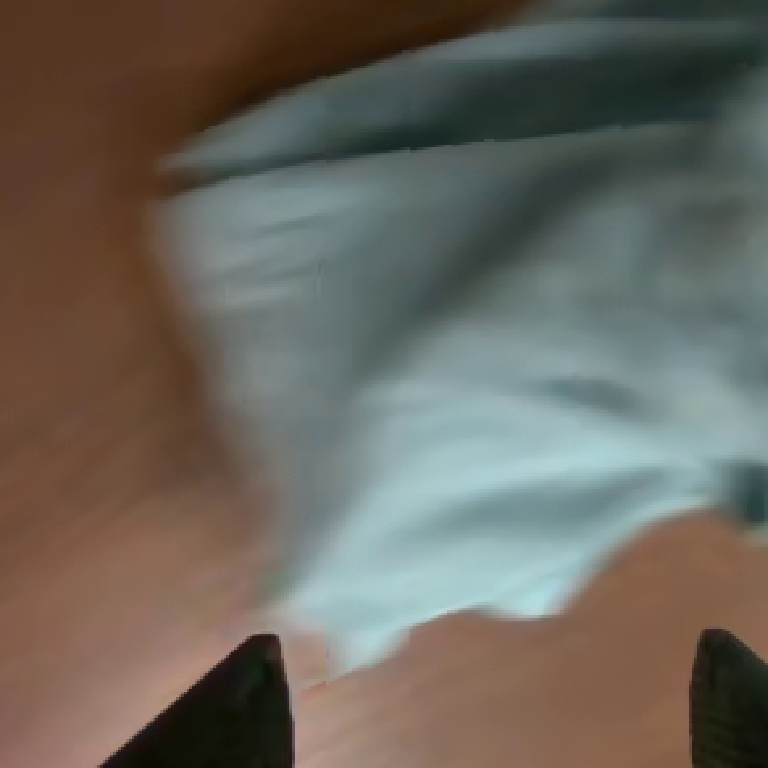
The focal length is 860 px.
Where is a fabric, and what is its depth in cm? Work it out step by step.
Position in the image: (579, 311)
Edge pixels: (531, 8), (696, 507)
Apparent span = √((696 − 531)² + (507 − 8)²) = 526 px
Physical span ≈ 15.7 cm
Distance from the camera = focal length × physical span / apparent span = 860 × 15.7 / 526 = 25.7 cm
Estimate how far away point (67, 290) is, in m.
0.260
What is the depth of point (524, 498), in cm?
24.3
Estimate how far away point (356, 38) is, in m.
0.241
